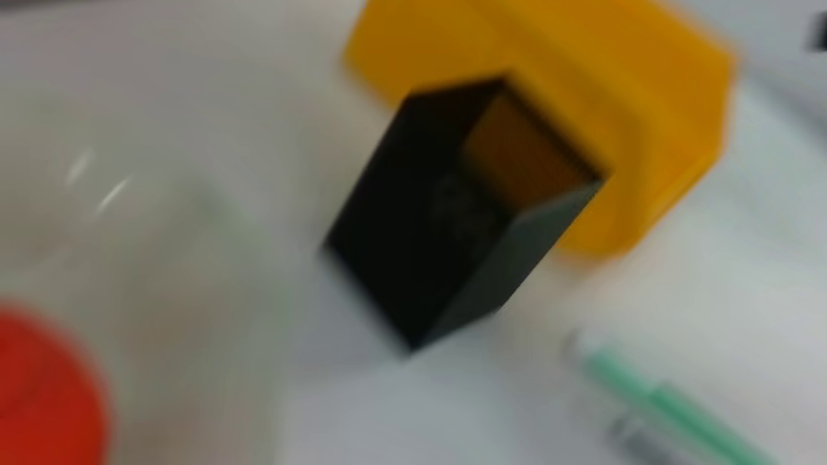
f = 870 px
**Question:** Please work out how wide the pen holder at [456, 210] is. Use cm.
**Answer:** About 11.8 centimeters.

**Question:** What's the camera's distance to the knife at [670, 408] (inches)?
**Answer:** About 17.2 inches.

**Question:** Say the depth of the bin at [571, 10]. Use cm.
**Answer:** About 58.1 centimeters.

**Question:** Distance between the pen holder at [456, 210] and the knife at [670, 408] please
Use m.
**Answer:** About 0.169 meters.

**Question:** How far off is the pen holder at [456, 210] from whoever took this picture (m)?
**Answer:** About 0.360 meters.

